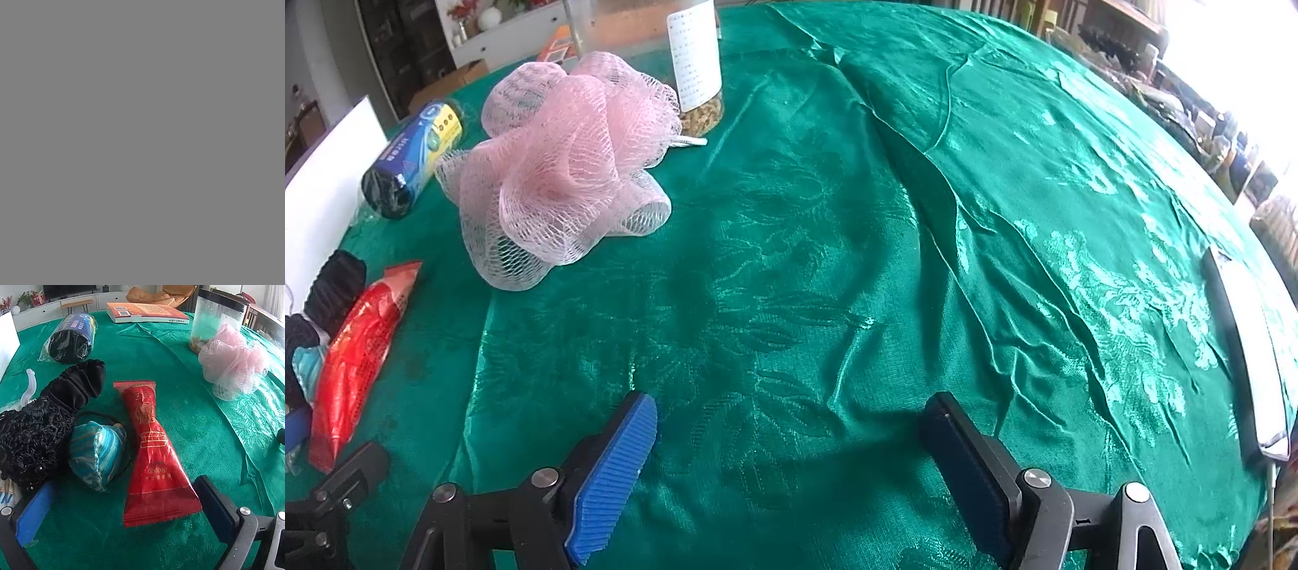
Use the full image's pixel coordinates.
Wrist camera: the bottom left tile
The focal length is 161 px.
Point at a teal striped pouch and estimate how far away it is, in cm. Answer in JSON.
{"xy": [96, 454], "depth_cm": 8.7}
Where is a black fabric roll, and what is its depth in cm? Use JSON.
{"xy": [81, 383], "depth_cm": 11.7}
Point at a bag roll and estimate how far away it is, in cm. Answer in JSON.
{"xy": [73, 339], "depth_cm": 17.7}
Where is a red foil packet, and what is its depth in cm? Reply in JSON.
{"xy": [151, 449], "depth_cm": 9.2}
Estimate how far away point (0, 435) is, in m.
0.060
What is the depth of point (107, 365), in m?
0.201
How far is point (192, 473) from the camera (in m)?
0.115
